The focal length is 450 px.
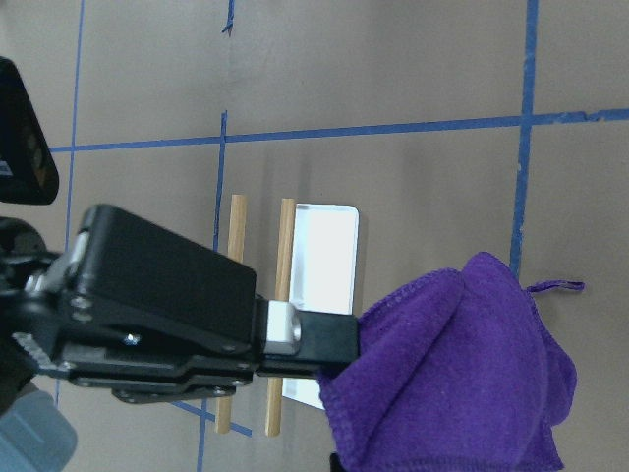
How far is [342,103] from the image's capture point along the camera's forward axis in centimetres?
54.7

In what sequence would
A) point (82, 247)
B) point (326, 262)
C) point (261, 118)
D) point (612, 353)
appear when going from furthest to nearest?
point (261, 118)
point (326, 262)
point (612, 353)
point (82, 247)

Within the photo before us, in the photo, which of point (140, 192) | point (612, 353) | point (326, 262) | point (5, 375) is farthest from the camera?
point (140, 192)

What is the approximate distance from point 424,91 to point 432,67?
0.03m

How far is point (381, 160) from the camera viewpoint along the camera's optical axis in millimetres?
516

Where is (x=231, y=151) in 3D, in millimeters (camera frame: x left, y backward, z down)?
(120, -647, -118)

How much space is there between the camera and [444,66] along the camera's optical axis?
0.48m

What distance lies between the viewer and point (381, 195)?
1.691 ft

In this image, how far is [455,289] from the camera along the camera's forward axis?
20.7 centimetres

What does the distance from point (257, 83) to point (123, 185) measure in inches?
12.90

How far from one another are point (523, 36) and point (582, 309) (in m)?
0.26

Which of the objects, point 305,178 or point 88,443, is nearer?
point 305,178

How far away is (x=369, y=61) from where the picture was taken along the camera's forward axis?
0.53 metres

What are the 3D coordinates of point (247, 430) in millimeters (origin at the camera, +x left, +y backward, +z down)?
(93, -619, 267)

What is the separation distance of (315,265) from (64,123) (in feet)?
2.16

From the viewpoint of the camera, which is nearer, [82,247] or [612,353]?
[82,247]

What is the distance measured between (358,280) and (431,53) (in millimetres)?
262

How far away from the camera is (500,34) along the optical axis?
448 mm

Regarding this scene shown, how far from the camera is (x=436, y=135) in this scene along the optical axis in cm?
48.1

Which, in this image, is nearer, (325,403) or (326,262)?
(325,403)

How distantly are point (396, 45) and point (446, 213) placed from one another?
199 mm

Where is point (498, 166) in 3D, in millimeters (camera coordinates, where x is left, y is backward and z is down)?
(-180, -446, -67)

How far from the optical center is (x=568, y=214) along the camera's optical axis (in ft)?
1.35
